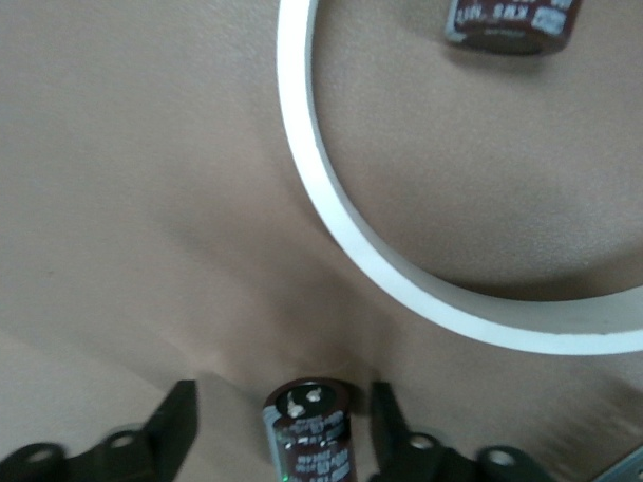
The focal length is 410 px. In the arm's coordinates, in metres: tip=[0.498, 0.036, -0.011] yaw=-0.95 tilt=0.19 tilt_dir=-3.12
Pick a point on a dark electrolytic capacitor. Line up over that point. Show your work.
Dark electrolytic capacitor: pixel (311, 444)
Going straight down, the gripper lands at: (282, 412)
Offset right in the image ≈ 0.014 m
Offset up in the image ≈ 0.008 m, after correcting for the viewing angle (in raw pixels, the point is below the landing spot)
Image right, in the arm's axes = (cos(yaw), sin(yaw)) = (cos(-0.95), sin(-0.95)) = (0.582, -0.813)
Image up, in the arm's axes = (-sin(yaw), cos(yaw)) = (0.813, 0.582)
Move = offset right × image right + offset up × image up = 0.014 × (0.582, -0.813) + 0.008 × (0.813, 0.582) = (0.015, -0.007) m
New position = tip + move = (0.498, 0.036) + (0.015, -0.007) = (0.513, 0.029) m
Length of the move = √(0.015² + (-0.007)²) = 0.017 m
Lined up to begin with (within 0.02 m)? 0.017 < 0.02, so yes
